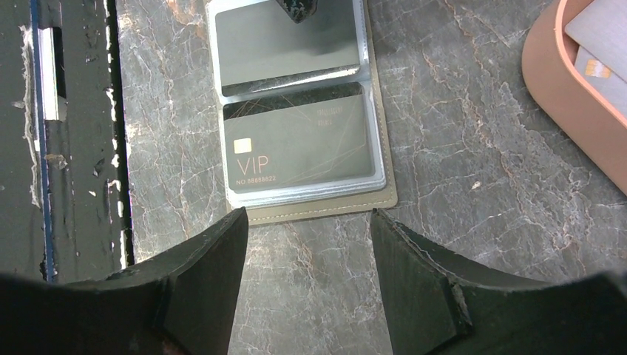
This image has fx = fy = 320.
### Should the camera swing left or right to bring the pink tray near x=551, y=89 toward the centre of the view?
Right.

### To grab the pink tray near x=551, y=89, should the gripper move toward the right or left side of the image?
Right.

